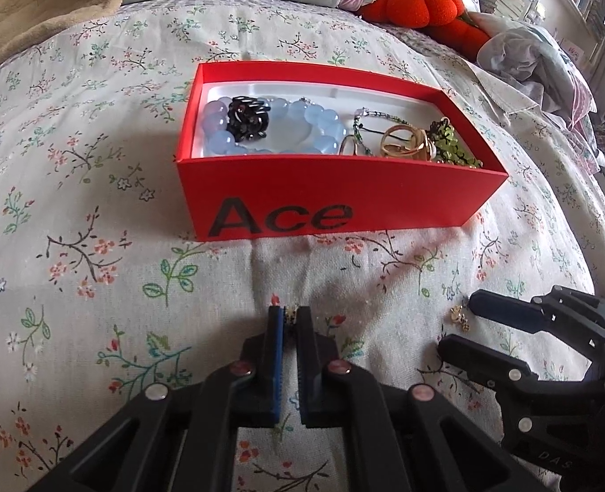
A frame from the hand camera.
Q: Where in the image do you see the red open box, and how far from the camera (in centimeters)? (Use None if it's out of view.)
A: (x=335, y=202), 12 centimeters
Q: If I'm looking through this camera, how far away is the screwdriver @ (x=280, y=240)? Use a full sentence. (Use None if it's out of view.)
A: None
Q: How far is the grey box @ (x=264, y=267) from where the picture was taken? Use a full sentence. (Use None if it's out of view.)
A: None
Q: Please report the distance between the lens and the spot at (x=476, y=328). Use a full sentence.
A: The camera is separated from the spot at (x=476, y=328) by 14 centimeters.
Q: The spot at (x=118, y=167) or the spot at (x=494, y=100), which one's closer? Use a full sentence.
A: Between the spot at (x=494, y=100) and the spot at (x=118, y=167), the one more in the foreground is the spot at (x=118, y=167).
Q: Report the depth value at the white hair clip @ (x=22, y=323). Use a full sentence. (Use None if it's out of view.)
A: None
